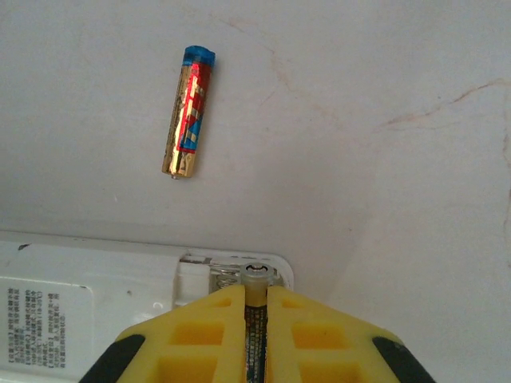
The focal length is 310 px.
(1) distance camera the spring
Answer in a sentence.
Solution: The distance between the lens and the spring is 9.4 cm.
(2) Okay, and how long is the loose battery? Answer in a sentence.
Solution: Measured end to end, the loose battery is approximately 4.2 cm.
